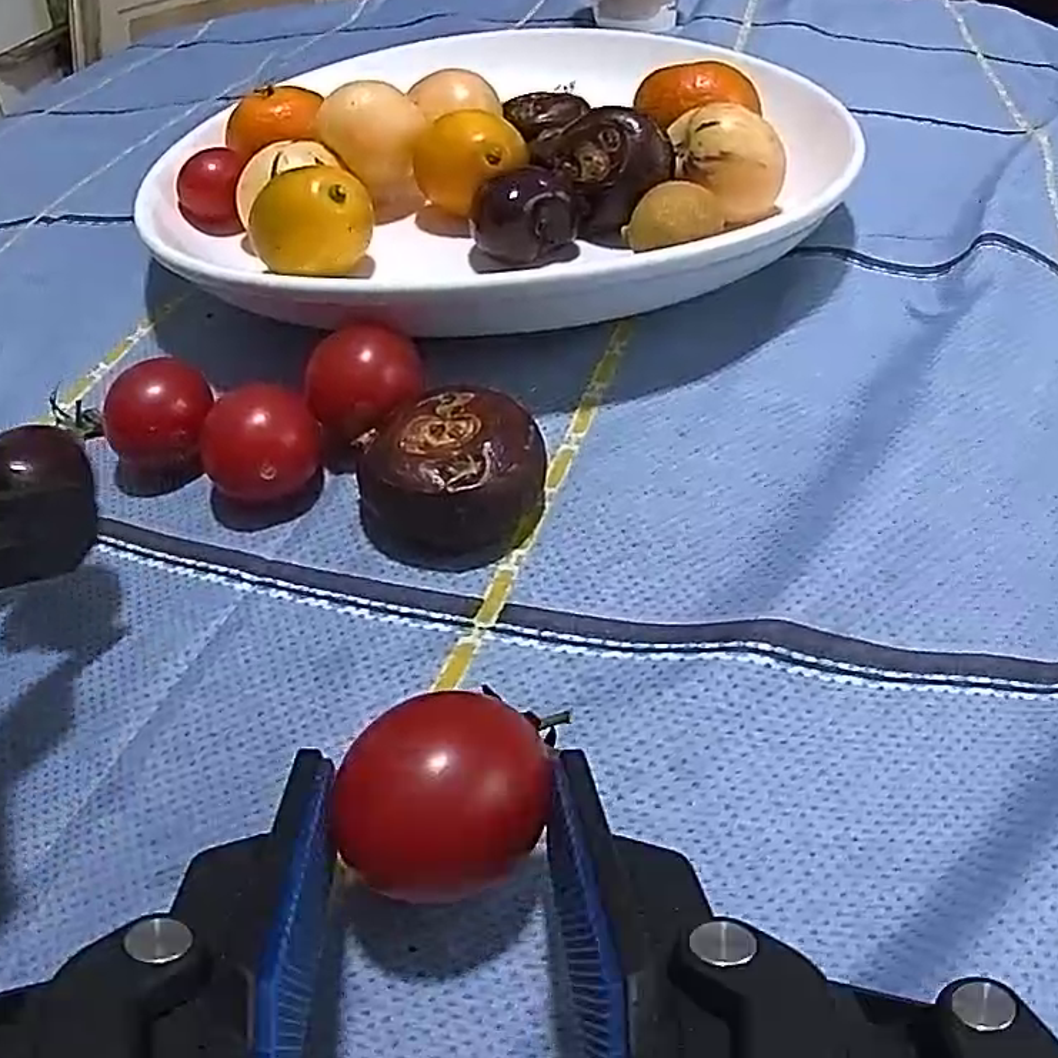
i wonder if the dark fruit at pixel <450, 474> is wider than 0.081 m Answer: no
Please identify which of the red tomato at pixel <441, 790> and the white plate at pixel <419, 287> is nearest the camera. Answer: The red tomato is in front.
the depth at the dark fruit at pixel <450, 474>? Answer: It's roughly 0.182 m from the lens.
